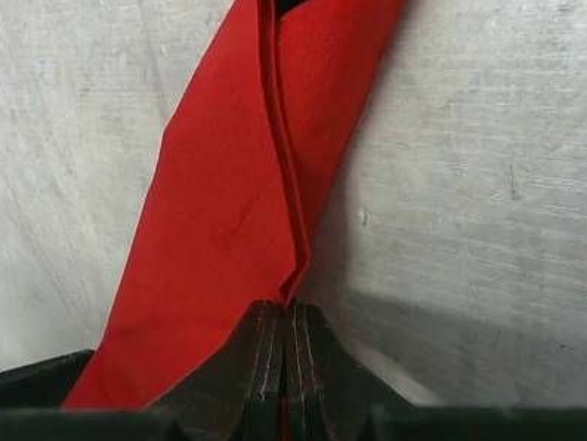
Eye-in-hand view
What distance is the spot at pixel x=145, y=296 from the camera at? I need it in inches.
Roughly 7.4 in

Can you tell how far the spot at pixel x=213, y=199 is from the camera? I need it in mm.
Roughly 157 mm

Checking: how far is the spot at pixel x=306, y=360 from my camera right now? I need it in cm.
Roughly 9.9 cm

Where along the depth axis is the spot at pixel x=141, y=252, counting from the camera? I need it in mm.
Roughly 184 mm

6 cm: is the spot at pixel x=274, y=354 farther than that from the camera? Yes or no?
Yes

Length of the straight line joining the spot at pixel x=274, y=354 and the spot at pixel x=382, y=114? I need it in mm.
Roughly 58 mm

